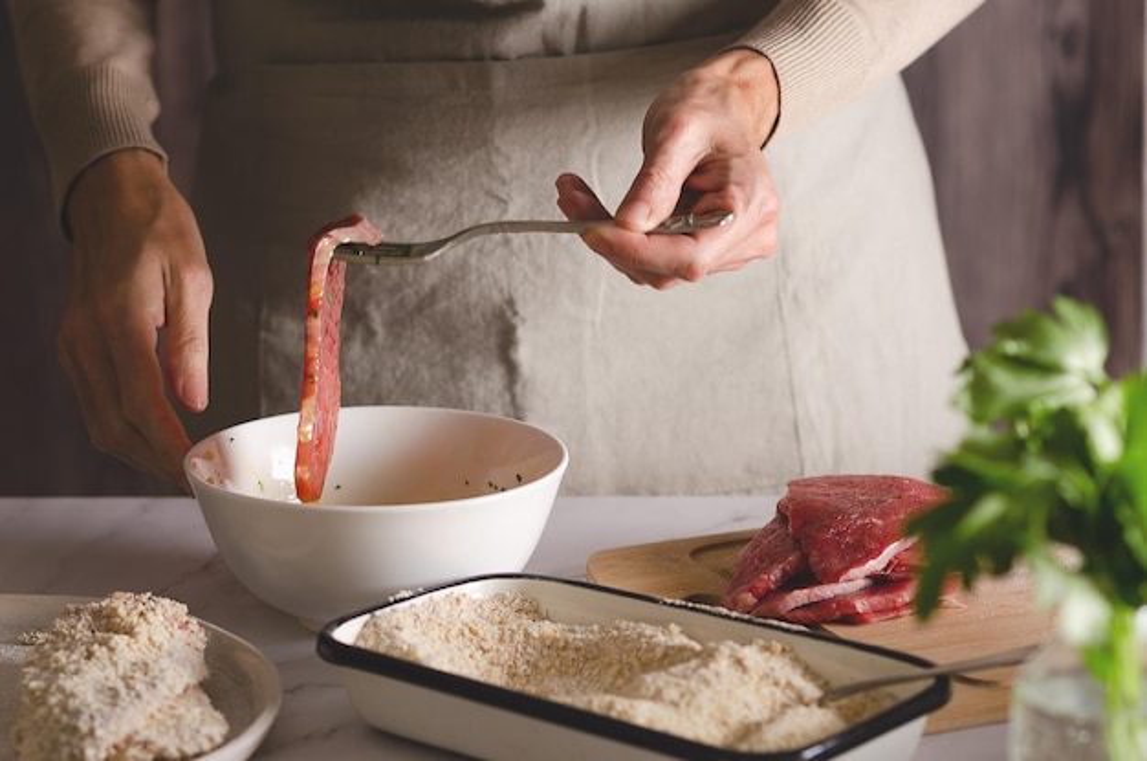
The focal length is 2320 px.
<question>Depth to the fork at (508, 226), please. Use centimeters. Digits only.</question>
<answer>117.5</answer>
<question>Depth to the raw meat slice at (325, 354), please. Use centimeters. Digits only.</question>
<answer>119.4</answer>
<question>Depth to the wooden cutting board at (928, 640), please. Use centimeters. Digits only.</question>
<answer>108.1</answer>
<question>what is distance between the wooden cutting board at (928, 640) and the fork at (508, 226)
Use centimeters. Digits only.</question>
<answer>29.6</answer>
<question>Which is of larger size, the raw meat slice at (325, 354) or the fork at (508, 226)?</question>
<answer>fork</answer>
